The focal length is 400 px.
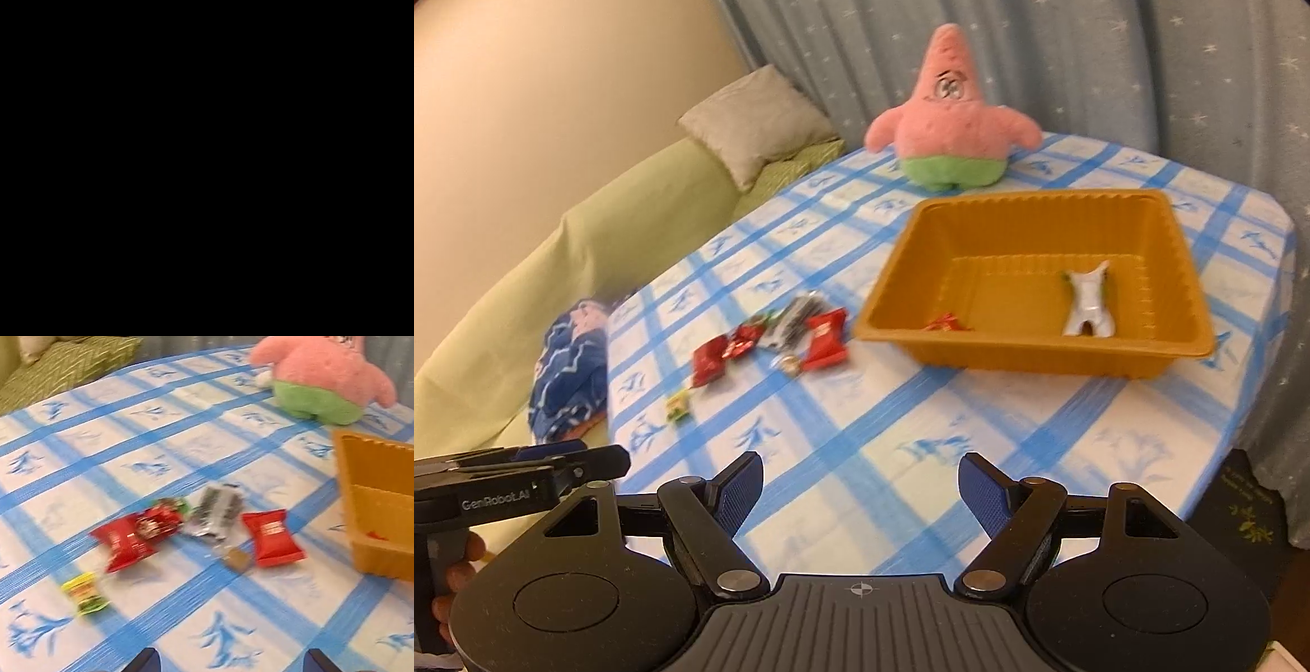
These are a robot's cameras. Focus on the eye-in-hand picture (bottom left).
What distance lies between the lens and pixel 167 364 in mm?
789

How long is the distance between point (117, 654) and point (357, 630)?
20.7 cm

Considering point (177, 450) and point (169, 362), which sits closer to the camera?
point (177, 450)

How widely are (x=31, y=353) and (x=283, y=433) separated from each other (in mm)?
944

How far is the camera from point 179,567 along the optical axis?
368 mm

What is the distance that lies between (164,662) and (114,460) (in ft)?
0.957

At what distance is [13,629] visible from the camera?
11.65 inches

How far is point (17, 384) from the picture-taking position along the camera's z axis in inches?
44.52

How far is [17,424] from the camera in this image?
0.566m

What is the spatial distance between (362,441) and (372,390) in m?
0.181

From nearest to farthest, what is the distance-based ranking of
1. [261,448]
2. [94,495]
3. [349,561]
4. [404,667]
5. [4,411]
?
[404,667], [349,561], [94,495], [261,448], [4,411]

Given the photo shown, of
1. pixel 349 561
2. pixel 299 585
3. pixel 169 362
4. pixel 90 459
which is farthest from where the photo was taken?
pixel 169 362

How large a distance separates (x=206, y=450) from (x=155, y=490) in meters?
0.114

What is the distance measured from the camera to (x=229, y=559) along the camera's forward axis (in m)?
0.368

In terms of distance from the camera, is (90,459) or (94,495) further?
(90,459)

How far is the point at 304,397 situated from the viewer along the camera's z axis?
0.599 metres

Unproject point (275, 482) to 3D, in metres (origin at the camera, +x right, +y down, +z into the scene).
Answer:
(0.084, -0.027, 0.494)

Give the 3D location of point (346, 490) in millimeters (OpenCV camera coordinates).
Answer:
(138, -16, 383)

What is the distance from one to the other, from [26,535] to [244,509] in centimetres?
23.8

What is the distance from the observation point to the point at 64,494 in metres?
0.440

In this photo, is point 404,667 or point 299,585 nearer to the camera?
point 404,667

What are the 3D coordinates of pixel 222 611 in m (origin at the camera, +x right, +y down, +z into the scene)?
(0.013, 0.091, 0.331)

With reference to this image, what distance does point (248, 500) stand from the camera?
458 mm
